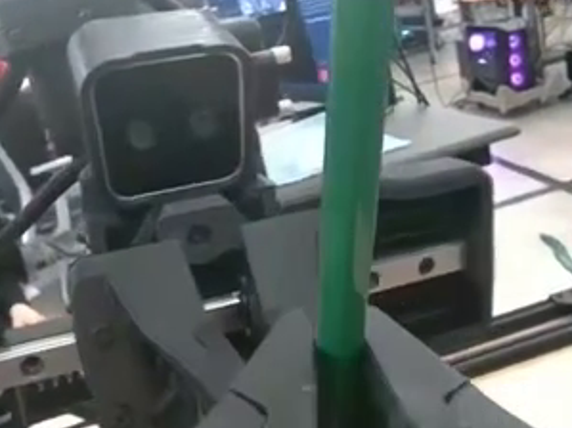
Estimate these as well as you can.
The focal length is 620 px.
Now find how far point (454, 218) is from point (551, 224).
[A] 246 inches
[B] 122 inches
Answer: B
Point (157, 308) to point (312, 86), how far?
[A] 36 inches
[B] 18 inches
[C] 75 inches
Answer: A
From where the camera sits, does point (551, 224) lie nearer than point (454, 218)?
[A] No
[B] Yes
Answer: A
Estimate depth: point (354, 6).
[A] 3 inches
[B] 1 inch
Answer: A
